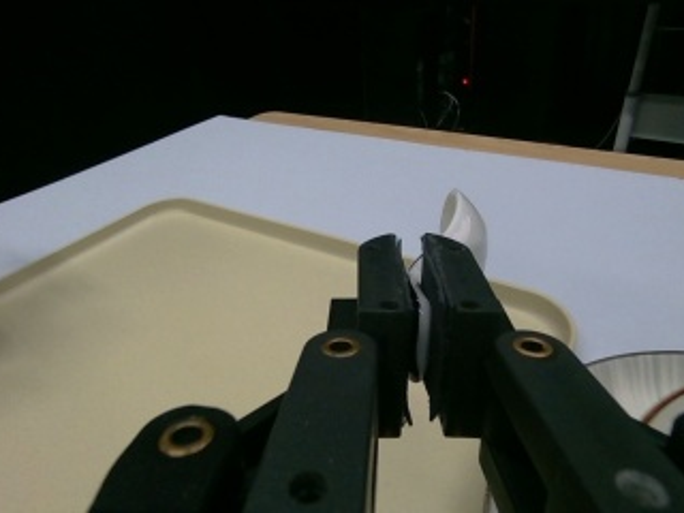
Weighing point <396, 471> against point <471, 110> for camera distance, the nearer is point <396, 471>.
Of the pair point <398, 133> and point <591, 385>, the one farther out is point <398, 133>.
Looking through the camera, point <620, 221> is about 13.6 in away.
